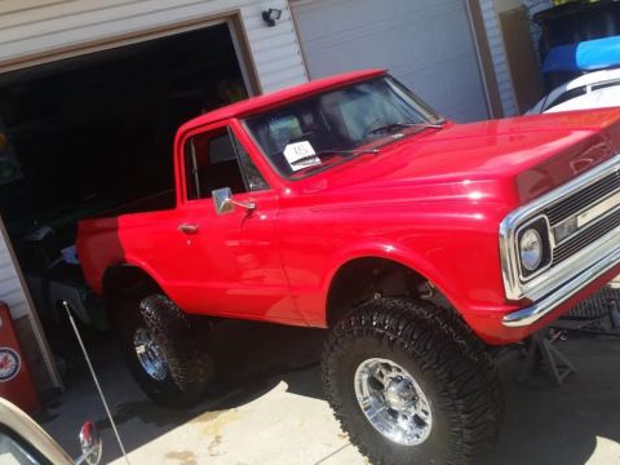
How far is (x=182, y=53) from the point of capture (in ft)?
38.7

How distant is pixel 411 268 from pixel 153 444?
105 inches

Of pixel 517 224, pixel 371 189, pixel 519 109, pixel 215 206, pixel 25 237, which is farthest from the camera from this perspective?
pixel 519 109

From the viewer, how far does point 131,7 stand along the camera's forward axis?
294 inches

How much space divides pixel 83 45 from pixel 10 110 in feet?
21.1

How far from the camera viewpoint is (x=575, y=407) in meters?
4.12

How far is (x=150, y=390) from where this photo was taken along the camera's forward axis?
5.61 meters

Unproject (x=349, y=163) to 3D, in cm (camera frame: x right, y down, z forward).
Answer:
(23, -41, 428)

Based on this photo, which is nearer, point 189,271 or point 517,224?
point 517,224

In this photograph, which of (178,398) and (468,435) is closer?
(468,435)

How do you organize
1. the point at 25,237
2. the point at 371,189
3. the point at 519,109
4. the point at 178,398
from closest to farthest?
the point at 371,189 → the point at 178,398 → the point at 25,237 → the point at 519,109

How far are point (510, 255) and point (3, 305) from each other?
495 cm

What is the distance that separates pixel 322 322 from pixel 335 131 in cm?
123

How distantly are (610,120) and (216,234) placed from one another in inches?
93.9

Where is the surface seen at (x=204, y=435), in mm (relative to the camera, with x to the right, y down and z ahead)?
(-743, 1435, 4986)

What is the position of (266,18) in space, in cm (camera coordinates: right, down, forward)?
(-51, -252, 836)

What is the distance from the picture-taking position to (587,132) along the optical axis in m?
3.65

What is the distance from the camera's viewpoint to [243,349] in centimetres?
655

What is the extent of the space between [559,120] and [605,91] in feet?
9.93

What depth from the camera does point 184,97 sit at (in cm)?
1305

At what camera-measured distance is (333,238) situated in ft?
12.4

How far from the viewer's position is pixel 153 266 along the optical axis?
5.28m

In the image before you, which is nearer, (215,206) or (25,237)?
(215,206)
